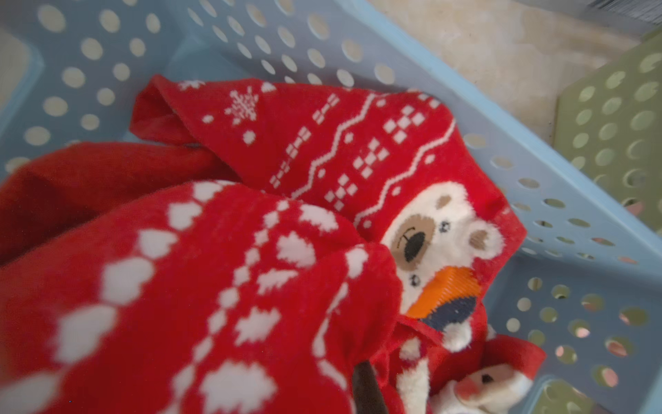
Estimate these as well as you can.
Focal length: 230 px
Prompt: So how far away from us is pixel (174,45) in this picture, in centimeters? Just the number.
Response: 13.5

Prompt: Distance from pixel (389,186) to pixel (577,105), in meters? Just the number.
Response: 0.175

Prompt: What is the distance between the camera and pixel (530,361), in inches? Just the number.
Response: 4.2

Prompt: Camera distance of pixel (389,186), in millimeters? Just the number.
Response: 91

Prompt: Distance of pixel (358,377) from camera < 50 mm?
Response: no

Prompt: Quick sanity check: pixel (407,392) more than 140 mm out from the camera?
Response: no

